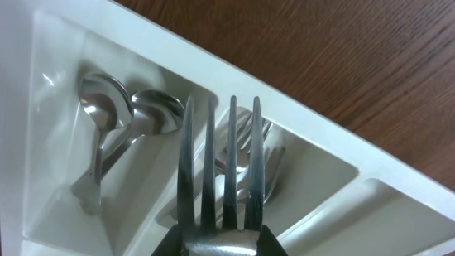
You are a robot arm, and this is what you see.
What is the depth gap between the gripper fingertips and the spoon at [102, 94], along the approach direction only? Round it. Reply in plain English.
11cm from the fingertips.
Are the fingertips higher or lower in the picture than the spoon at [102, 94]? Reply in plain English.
In the picture, the fingertips appear lower than the spoon at [102, 94].
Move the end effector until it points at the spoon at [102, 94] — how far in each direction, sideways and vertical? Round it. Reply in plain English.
Approximately 8cm to the left and 2cm up.
